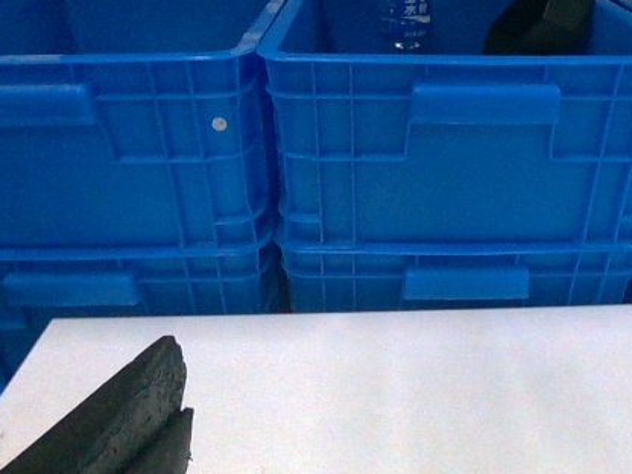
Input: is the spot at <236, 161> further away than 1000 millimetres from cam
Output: no
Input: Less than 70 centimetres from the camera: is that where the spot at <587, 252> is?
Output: yes
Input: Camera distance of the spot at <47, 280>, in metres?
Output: I'd estimate 0.522 metres.
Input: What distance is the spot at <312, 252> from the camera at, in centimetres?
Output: The depth is 50.1 centimetres.
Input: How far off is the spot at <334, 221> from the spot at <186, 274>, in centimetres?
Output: Roughly 12.9 centimetres.
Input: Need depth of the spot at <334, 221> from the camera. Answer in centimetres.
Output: Estimated at 49.0 centimetres.
